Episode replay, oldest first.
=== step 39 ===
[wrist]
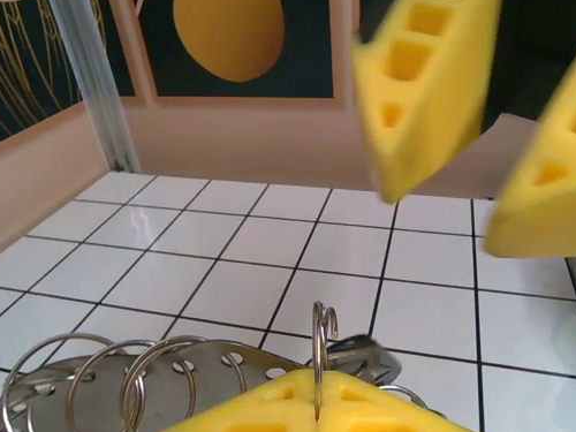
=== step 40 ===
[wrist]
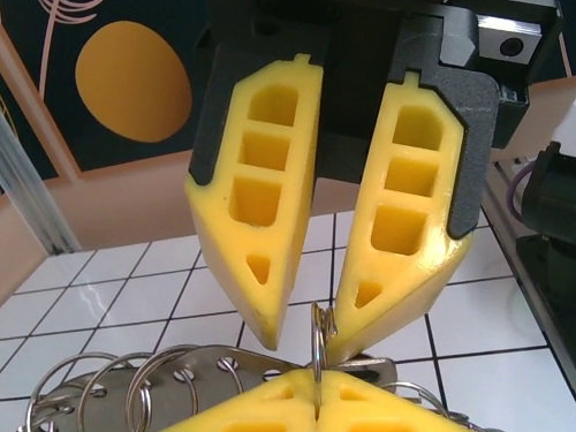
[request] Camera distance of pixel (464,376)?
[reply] About 38.0cm.
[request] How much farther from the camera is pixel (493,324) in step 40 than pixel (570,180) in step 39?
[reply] 33.9cm.
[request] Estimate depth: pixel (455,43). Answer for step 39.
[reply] About 10.2cm.
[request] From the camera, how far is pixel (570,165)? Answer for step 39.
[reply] About 8.1cm.
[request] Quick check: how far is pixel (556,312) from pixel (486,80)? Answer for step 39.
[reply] About 38.9cm.
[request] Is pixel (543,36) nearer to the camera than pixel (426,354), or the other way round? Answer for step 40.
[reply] Pixel (543,36).
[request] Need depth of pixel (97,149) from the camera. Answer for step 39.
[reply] About 84.0cm.
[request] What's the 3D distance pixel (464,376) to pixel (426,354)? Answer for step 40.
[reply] About 4.1cm.
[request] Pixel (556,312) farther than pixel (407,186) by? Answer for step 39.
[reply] About 32.0cm.
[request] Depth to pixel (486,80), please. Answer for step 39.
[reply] About 13.0cm.
